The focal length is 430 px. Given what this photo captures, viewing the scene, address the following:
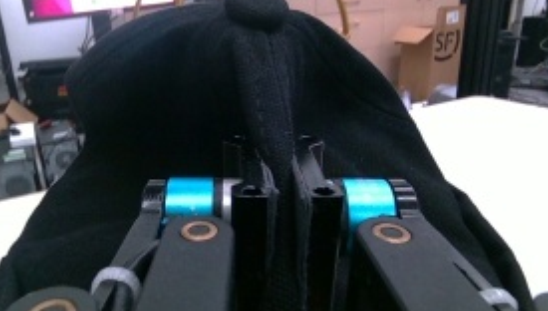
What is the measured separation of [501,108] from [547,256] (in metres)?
0.448

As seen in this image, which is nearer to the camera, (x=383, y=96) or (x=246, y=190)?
(x=246, y=190)

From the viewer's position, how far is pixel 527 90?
342.1 centimetres

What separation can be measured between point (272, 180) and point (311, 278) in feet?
0.070

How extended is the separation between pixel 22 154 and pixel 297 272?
1.579 metres

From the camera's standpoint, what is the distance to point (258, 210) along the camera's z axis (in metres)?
0.084

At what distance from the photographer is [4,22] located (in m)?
2.615

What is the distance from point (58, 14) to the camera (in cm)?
154.0

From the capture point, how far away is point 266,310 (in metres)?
0.088

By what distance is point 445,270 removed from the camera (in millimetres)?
65

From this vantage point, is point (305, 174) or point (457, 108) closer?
point (305, 174)

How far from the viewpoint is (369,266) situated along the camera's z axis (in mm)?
69

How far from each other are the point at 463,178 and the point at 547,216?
9.2 cm

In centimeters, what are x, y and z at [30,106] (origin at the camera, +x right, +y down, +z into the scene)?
(-151.3, -30.3, 253.3)

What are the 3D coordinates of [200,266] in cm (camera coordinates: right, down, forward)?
(-1.1, 1.6, 6.3)

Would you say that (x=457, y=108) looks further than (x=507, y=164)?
Yes

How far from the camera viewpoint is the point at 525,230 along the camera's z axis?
398 millimetres

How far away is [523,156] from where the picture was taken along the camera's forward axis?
55.6 cm

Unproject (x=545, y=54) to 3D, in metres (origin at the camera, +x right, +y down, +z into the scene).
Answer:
(2.065, -0.777, 3.524)

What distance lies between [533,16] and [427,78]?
1272mm

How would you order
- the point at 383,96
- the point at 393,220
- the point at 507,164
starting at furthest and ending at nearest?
the point at 507,164 > the point at 383,96 > the point at 393,220

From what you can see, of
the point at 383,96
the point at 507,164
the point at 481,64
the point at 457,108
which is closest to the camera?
the point at 383,96

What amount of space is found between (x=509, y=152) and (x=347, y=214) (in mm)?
553
